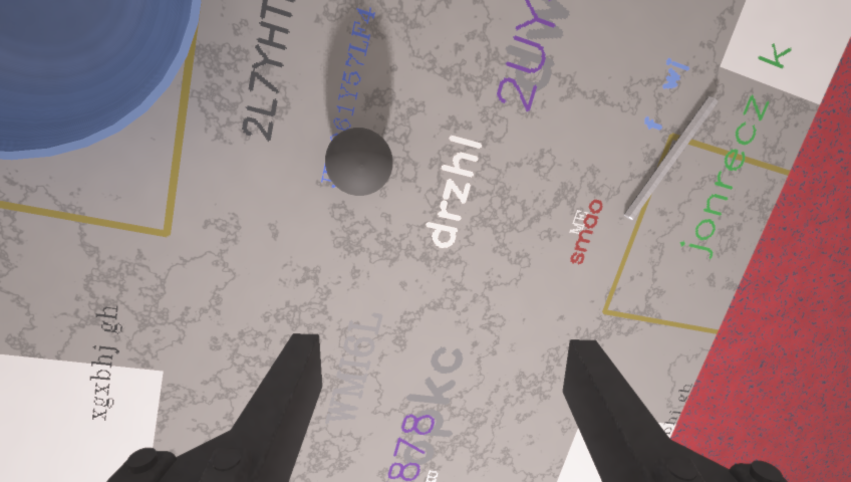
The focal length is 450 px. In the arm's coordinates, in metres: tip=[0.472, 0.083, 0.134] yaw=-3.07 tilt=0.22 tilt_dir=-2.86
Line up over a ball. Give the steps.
Ball: at (358, 161)
Where the gripper would land: (387, 239)
Offset right in the image ≈ -0.017 m
Offset up in the image ≈ 0.047 m
Image right, in the arm's axes = (cos(yaw), sin(yaw)) = (cos(-3.07), sin(-3.07)) = (-0.997, -0.072)
Image up, in the arm's axes = (-sin(yaw), cos(yaw)) = (0.072, -0.997)
Move = offset right · image right + offset up · image up = -0.017 · (-0.997, -0.072) + 0.047 · (0.072, -0.997) = (0.020, -0.046) m
New position = tip + move = (0.472, 0.083) + (0.020, -0.046) = (0.492, 0.037) m
Distance to move = √(0.020² + (-0.046)²) = 0.050 m
Lined up already (within 0.02 m)? 0.050 ≥ 0.02, so no
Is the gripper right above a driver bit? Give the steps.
Driver bit: at (670, 157)
Where the gripper would land: (387, 239)
Offset right in the image ≈ 0.168 m
Offset up in the image ≈ 0.045 m
Image right, in the arm's axes = (cos(yaw), sin(yaw)) = (cos(-3.07), sin(-3.07)) = (-0.997, -0.072)
Image up, in the arm's axes = (-sin(yaw), cos(yaw)) = (0.072, -0.997)
Move = offset right · image right + offset up · image up = 0.168 · (-0.997, -0.072) + 0.045 · (0.072, -0.997) = (-0.164, -0.057) m
New position = tip + move = (0.472, 0.083) + (-0.164, -0.057) = (0.308, 0.026) m
Distance to move = √((-0.164)² + (-0.057)²) = 0.174 m
Lined up (within 0.02 m)? 0.174 ≥ 0.02, so no
